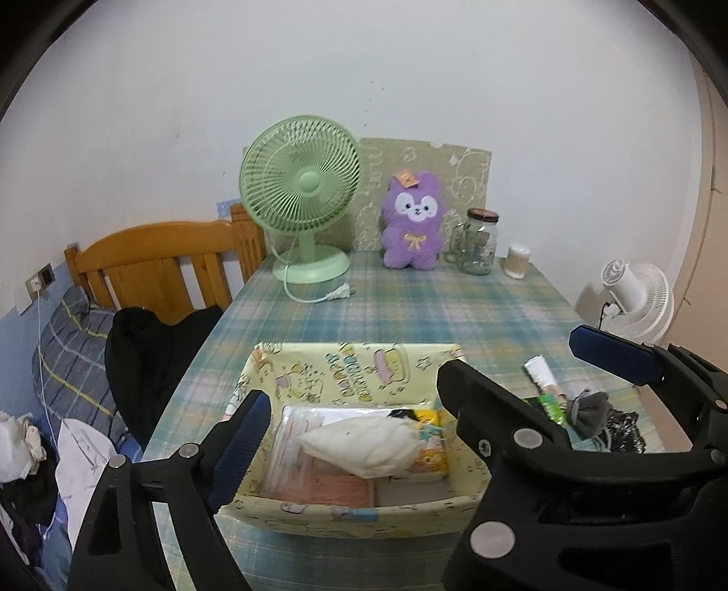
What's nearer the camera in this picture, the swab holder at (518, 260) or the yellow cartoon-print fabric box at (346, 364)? yellow cartoon-print fabric box
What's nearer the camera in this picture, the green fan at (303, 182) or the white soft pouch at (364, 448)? white soft pouch
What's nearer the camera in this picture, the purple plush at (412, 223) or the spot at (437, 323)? spot at (437, 323)
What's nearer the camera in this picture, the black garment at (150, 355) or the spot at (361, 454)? spot at (361, 454)
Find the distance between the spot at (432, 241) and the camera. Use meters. 0.58
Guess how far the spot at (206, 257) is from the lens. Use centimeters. 68
